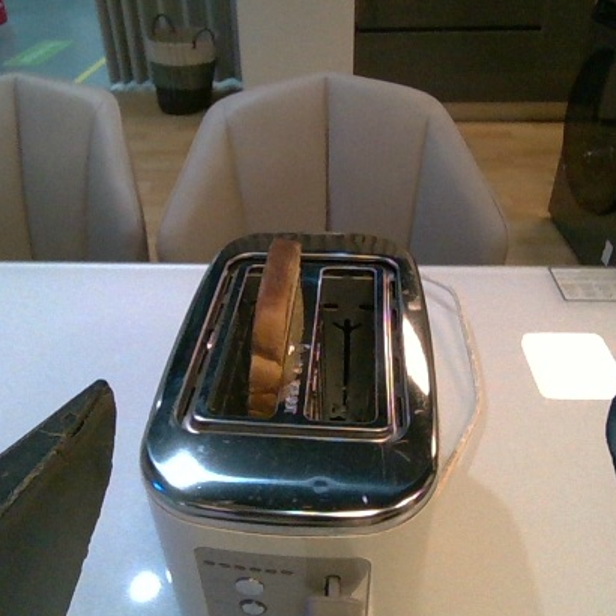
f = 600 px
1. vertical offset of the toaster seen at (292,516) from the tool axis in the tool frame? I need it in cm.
15.8 centimetres down
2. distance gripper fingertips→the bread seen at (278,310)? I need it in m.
0.240 metres
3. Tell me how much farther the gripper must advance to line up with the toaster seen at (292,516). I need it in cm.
10.0 centimetres
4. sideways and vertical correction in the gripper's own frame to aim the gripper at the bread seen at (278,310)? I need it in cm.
2.7 centimetres left, then 11.9 centimetres down
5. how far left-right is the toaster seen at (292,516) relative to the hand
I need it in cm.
1.7 centimetres left
